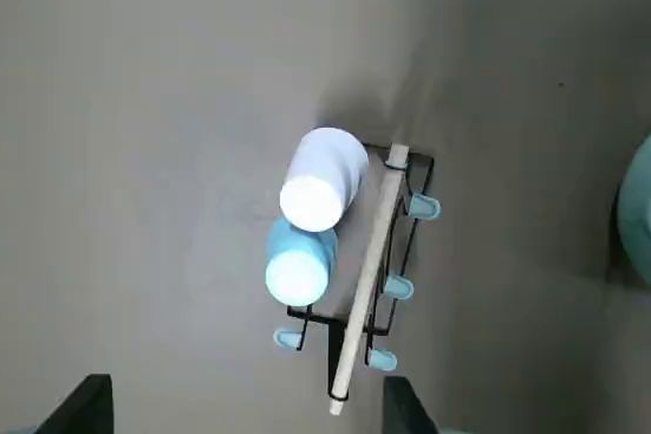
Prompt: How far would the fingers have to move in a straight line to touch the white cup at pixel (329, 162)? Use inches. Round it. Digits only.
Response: 11

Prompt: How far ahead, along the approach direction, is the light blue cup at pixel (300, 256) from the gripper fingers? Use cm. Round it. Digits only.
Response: 25

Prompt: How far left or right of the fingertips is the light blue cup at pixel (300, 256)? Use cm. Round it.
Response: 3 right

